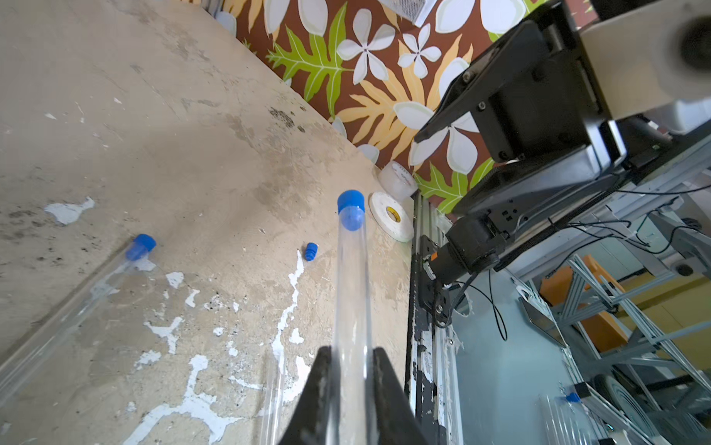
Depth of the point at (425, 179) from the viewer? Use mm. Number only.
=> 758
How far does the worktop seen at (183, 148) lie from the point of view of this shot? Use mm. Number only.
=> 326
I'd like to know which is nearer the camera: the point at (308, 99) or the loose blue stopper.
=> loose blue stopper
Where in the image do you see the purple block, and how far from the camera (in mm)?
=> Not in this picture.
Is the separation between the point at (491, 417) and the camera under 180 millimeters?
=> No.
